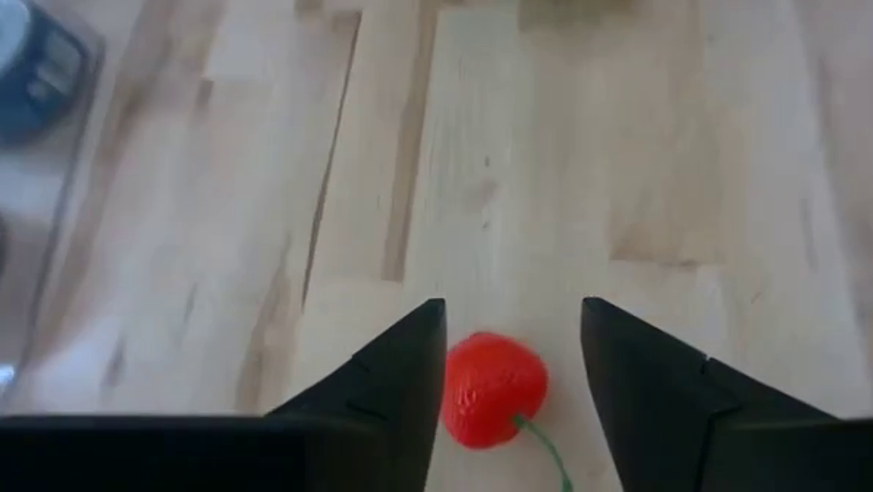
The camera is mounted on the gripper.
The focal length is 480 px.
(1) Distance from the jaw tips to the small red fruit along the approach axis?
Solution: 1.5 inches
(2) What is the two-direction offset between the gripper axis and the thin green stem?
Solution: 0.3 inches right; 2.4 inches down
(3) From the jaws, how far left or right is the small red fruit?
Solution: 0.1 inches left
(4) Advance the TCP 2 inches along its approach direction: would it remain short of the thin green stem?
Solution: no
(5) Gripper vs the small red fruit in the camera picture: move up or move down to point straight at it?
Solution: down
